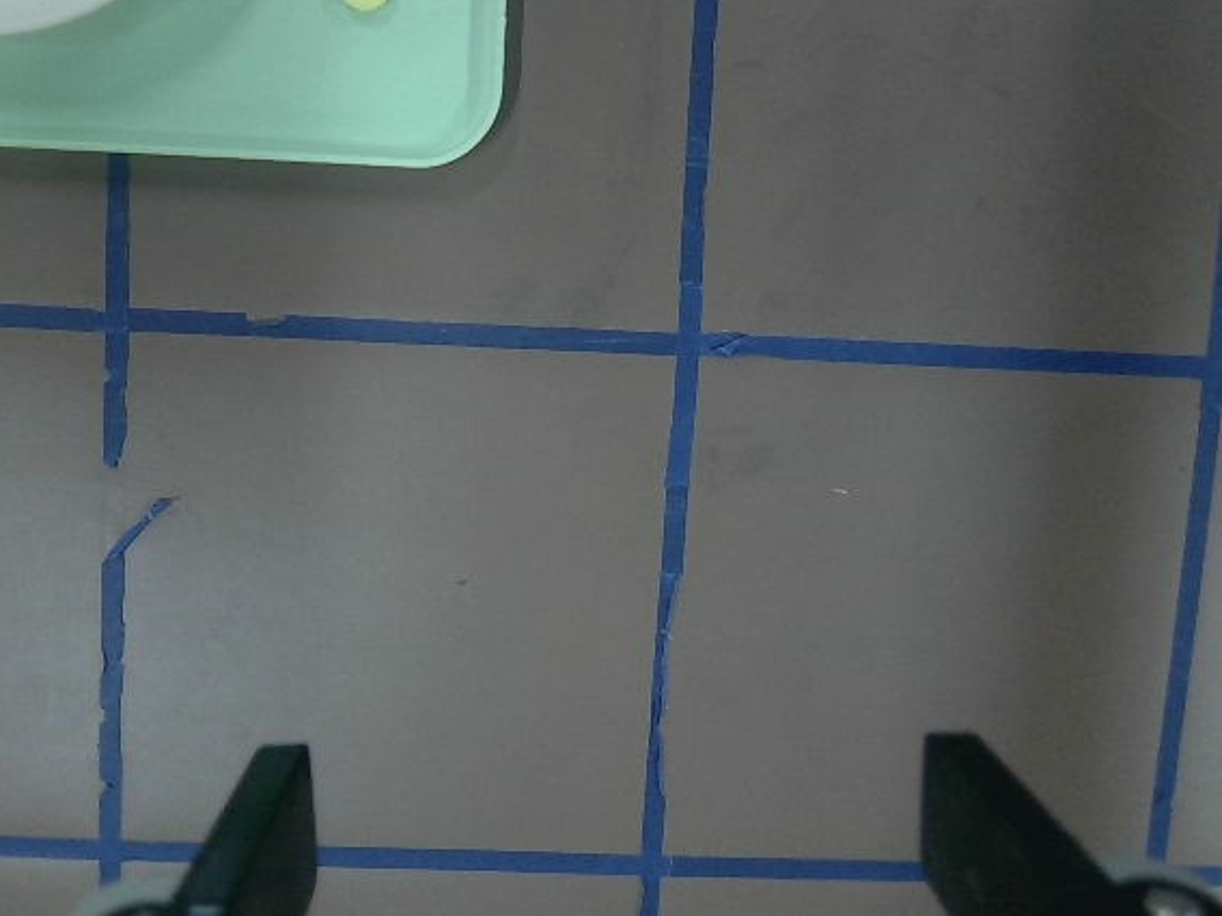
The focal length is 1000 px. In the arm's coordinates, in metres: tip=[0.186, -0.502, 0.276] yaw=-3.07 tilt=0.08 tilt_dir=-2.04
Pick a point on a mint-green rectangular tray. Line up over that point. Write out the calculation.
Mint-green rectangular tray: pixel (238, 54)
Spot straight below the gripper: (544, 514)
Error right in the picture ≈ -0.121 m
Error up in the picture ≈ 0.194 m
Picture right, in the arm's axes = (cos(yaw), sin(yaw)) = (cos(-3.07), sin(-3.07)) = (-0.997, -0.072)
Picture up, in the arm's axes = (-sin(yaw), cos(yaw)) = (0.072, -0.997)
Move = error right * picture right + error up * picture up = -0.121 * (-0.997, -0.072) + 0.194 * (0.072, -0.997) = (0.135, -0.185) m
New position = tip + move = (0.186, -0.502) + (0.135, -0.185) = (0.321, -0.687) m
Distance to move = sqrt(0.135^2 + (-0.185)^2) = 0.229 m
Lined up before the move (within 0.02 m)? 0.229 >= 0.02, so no
